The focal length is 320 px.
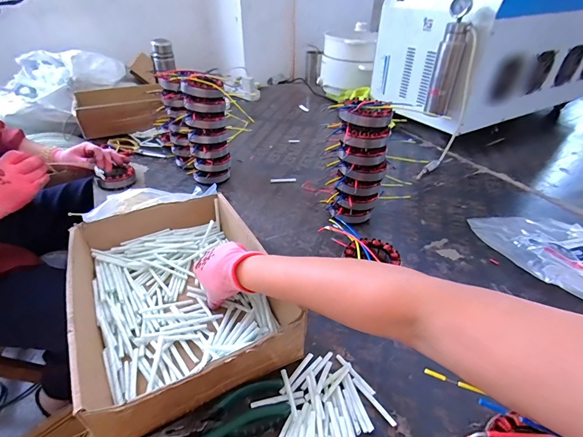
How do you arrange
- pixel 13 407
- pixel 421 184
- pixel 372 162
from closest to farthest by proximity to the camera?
1. pixel 372 162
2. pixel 421 184
3. pixel 13 407

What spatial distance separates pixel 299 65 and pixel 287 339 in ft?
4.477

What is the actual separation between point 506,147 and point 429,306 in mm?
933

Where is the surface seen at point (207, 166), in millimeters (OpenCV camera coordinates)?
(-192, -116, 738)

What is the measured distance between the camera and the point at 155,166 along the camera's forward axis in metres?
0.854

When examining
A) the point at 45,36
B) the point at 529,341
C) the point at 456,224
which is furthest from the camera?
the point at 45,36

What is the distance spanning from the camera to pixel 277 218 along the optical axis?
67.3cm

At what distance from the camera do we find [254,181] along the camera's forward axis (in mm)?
805

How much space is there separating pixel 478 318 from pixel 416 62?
0.928m

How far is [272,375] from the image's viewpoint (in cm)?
38.7

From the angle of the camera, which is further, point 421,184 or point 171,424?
point 421,184

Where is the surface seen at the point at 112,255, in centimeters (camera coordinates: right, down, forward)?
(-29.1, 6.0, 51.5)

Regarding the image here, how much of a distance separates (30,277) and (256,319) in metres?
0.572

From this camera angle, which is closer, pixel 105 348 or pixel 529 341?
pixel 529 341

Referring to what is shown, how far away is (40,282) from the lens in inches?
27.57

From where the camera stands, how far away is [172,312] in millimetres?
448

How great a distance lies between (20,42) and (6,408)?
4.234 feet

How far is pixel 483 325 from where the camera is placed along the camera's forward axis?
230 mm

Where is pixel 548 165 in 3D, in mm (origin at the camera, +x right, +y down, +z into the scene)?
(692, -143, 903)

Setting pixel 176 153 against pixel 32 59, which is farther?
pixel 32 59

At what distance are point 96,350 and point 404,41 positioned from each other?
106.0cm

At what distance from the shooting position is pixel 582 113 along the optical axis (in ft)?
3.886

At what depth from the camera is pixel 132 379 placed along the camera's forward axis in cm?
37.7
